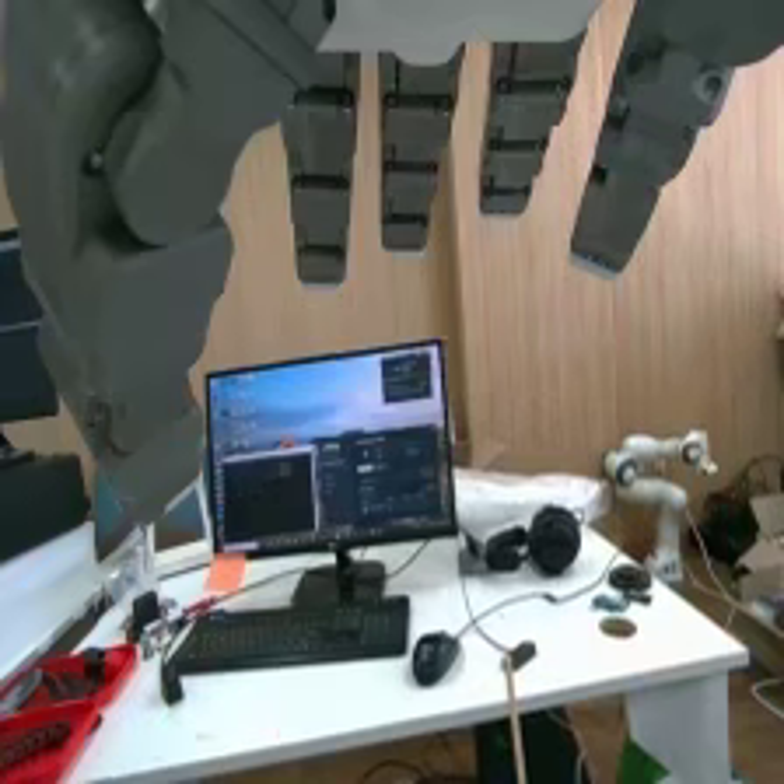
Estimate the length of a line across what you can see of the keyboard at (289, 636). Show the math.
Actual size ≈ 43.0 cm
Edge pixels: (182, 646), (409, 627)
Size in the image = √((409 − 182)² + (646 − 627)²) = 228 px
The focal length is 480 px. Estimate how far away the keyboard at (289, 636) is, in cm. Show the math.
Depth = focal length × actual size / size in the image = 480 × 43.0 / 228 = 90.5 cm
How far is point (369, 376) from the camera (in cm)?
105.5
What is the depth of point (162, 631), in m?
0.977
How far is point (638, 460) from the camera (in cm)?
248.6
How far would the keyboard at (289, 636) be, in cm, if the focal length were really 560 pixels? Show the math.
Depth = focal length × actual size / size in the image = 560 × 43.0 / 228 = 105.6 cm
